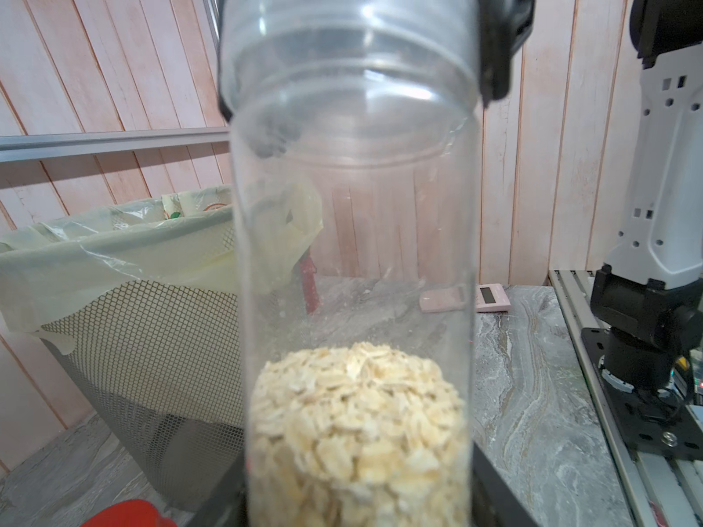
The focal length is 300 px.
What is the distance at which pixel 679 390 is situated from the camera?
0.323m

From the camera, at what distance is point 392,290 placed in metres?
0.071

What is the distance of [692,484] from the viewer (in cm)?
25.8

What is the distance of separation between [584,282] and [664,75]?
17.04 inches

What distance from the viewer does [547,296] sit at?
0.557m

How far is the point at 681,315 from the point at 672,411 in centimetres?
10.8

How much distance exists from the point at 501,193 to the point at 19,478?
898 millimetres

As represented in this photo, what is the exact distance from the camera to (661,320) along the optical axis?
28.3 cm

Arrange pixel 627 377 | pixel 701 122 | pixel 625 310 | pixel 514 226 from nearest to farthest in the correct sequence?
pixel 701 122
pixel 625 310
pixel 627 377
pixel 514 226

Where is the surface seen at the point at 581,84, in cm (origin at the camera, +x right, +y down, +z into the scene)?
(42.0, -30.4, 52.5)

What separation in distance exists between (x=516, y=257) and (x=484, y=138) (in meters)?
0.258

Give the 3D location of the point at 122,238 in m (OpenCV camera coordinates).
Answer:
(-0.145, -0.015, 0.194)

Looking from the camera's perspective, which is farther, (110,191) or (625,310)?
(110,191)

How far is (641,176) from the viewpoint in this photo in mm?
271

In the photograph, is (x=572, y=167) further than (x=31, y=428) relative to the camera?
Yes

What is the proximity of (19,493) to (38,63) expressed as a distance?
56.8 centimetres

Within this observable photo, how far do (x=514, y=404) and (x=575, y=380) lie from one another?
3.79 inches

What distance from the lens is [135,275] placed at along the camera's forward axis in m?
0.198

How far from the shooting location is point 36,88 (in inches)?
18.72

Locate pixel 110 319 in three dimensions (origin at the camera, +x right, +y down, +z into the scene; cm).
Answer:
(-16.6, 3.6, 21.1)

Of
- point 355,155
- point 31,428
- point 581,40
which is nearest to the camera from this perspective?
point 355,155

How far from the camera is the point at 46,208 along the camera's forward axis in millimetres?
483

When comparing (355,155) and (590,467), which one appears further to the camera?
(590,467)
